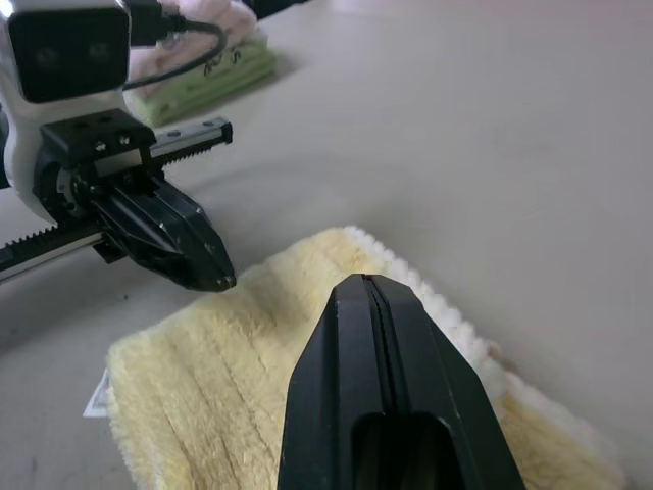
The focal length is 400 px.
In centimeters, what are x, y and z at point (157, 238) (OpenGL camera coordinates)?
(-6.3, 0.2, -15.2)

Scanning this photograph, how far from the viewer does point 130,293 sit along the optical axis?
22.9 cm

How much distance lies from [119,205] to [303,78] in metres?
0.303

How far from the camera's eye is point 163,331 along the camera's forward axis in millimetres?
179

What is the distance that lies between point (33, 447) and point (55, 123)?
14.0 cm

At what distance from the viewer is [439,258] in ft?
0.671

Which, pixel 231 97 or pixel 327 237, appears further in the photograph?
pixel 231 97

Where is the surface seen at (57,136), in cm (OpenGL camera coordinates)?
(-10.9, 4.5, -16.4)

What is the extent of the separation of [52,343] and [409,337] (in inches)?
8.66

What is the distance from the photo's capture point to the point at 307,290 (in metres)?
0.184

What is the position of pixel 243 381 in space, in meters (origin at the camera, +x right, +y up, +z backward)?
(-0.031, -0.053, -0.155)

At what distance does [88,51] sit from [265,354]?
0.462 ft

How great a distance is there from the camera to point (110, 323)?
215 mm

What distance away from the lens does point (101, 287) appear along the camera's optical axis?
0.238 meters

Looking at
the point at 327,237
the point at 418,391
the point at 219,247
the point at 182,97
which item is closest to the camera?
the point at 418,391

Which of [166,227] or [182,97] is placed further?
[182,97]

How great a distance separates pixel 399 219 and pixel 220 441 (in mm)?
147

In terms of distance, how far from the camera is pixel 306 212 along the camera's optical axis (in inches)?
9.86

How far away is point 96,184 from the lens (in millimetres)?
175

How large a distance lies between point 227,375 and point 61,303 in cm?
14.1

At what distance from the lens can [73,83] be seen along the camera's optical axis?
16.2 centimetres

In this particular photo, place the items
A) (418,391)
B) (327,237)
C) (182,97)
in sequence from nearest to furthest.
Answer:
1. (418,391)
2. (327,237)
3. (182,97)

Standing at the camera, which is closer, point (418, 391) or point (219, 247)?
point (418, 391)
